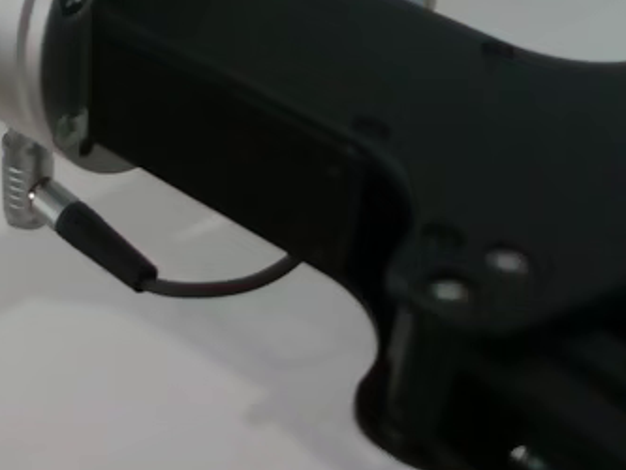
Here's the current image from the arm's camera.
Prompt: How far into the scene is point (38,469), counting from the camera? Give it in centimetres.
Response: 32.7 cm

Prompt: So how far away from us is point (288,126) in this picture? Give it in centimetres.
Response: 14.4 cm

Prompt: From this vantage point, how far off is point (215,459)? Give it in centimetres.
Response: 30.8 cm

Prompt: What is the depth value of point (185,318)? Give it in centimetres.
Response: 36.6 cm

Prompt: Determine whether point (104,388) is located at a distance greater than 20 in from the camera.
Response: nope

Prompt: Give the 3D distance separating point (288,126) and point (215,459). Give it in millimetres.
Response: 181 mm

